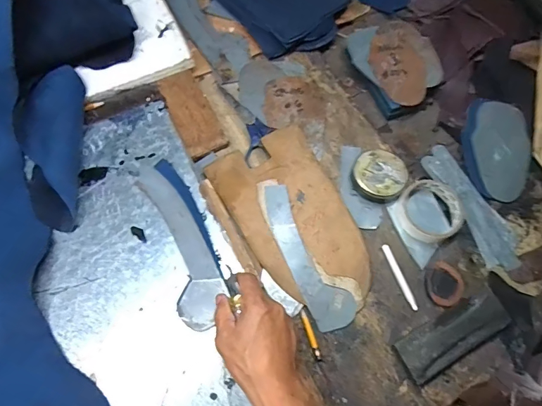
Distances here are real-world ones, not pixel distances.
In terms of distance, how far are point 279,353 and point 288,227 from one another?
0.626ft

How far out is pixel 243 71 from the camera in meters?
0.639

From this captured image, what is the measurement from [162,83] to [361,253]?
0.380 m

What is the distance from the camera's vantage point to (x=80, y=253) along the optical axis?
0.498 metres

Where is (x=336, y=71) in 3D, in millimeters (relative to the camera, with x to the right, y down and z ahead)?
(108, -219, 666)

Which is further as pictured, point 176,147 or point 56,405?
point 176,147

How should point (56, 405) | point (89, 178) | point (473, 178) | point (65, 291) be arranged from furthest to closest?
1. point (473, 178)
2. point (89, 178)
3. point (65, 291)
4. point (56, 405)

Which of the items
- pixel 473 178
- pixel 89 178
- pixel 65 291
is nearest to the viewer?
pixel 65 291

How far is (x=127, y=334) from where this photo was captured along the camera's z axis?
46.3cm

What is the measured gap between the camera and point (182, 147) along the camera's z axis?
22.07 inches

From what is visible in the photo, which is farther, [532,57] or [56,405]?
[532,57]

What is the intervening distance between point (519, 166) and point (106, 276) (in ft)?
2.007

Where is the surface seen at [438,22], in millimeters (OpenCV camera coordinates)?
(287, -310, 687)

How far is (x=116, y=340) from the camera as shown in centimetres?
46.0

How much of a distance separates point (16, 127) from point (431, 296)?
0.579m

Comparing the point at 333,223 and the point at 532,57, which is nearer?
the point at 333,223

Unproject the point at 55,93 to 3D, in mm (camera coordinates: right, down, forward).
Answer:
(-287, -147, 533)

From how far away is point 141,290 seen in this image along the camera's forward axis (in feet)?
1.581

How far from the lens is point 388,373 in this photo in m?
0.479

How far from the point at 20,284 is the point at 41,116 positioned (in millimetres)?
213

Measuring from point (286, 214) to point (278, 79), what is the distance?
231 mm

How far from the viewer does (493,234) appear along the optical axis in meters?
0.580

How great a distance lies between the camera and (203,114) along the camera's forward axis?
0.587 metres
